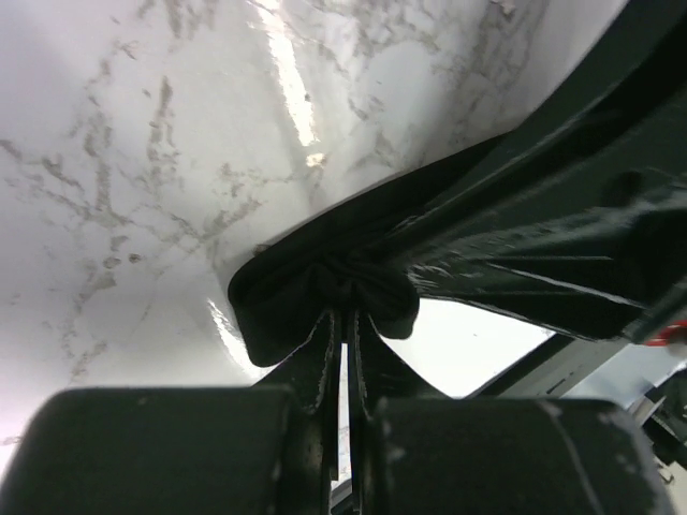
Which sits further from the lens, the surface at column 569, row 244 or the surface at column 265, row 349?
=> The surface at column 265, row 349 is further away.
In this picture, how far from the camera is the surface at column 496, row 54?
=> Around 5.2 inches.
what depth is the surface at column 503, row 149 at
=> Roughly 4.6 inches from the viewpoint.
